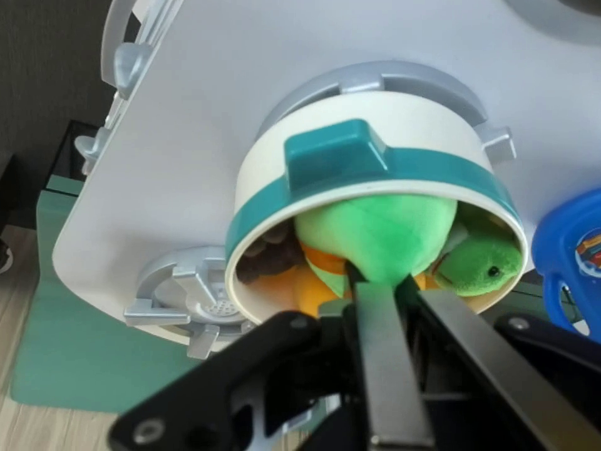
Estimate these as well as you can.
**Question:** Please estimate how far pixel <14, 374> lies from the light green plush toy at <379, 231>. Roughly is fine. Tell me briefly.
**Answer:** 1.8m or so.

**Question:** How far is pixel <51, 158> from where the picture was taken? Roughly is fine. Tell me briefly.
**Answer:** Looks like 1.8m.

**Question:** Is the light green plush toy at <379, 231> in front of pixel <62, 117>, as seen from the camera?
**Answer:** Yes.

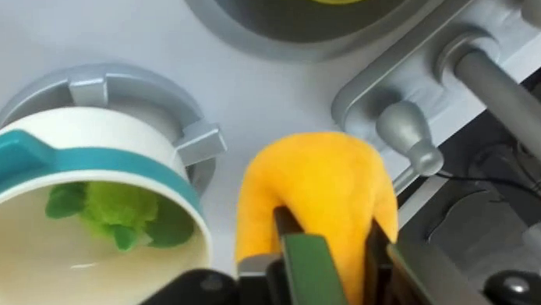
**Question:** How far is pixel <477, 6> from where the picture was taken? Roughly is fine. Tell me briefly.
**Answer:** Looks like 0.3m.

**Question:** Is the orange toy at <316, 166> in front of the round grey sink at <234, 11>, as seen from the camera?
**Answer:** Yes.

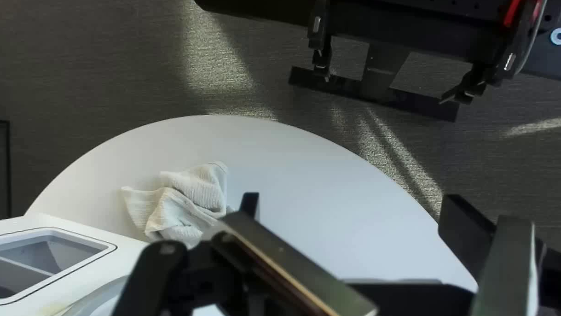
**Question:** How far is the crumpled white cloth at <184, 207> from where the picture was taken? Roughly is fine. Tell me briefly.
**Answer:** Looks like 0.6m.

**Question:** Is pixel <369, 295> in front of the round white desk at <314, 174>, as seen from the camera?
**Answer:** Yes.

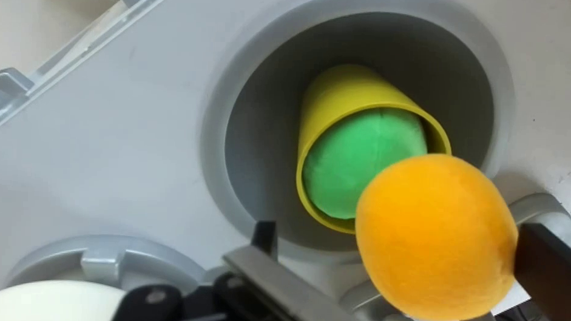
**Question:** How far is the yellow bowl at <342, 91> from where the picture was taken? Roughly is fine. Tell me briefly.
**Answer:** Looks like 0.2m.

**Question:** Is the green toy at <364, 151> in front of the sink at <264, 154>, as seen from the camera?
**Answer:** Yes.

